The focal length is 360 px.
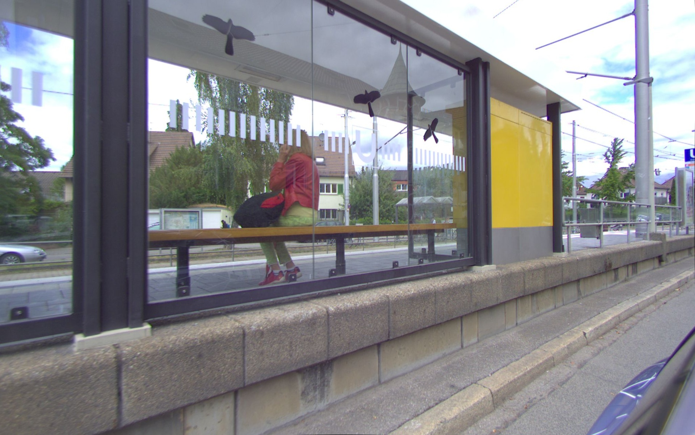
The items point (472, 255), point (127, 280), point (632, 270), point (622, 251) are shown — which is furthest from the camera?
point (127, 280)

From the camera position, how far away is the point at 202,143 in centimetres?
1450

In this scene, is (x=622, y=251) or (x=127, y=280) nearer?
(x=622, y=251)

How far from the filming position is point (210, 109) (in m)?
2.14

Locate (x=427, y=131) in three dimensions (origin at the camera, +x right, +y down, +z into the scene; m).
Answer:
(0.83, -0.78, 3.53)

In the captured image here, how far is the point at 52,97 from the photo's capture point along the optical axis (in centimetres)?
165

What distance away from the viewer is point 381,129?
310 cm

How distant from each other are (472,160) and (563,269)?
230cm

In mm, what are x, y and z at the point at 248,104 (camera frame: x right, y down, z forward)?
(-592, -654, 2249)

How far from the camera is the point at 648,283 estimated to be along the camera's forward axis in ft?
23.0

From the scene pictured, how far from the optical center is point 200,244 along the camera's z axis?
8.54ft

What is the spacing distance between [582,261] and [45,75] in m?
6.47

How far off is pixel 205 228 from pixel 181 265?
2368 mm

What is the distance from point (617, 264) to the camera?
666cm

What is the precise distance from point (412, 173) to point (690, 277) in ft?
25.1

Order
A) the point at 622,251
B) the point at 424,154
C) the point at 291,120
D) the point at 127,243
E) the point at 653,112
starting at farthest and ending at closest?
the point at 653,112 → the point at 622,251 → the point at 424,154 → the point at 291,120 → the point at 127,243

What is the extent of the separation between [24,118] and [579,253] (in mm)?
32991

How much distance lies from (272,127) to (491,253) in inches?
115

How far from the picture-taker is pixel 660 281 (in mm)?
7081

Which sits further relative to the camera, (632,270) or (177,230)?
(632,270)

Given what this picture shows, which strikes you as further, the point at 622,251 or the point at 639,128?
the point at 639,128

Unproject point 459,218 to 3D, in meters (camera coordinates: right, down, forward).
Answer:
(1.47, 0.06, 4.55)

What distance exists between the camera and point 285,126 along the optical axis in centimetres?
248
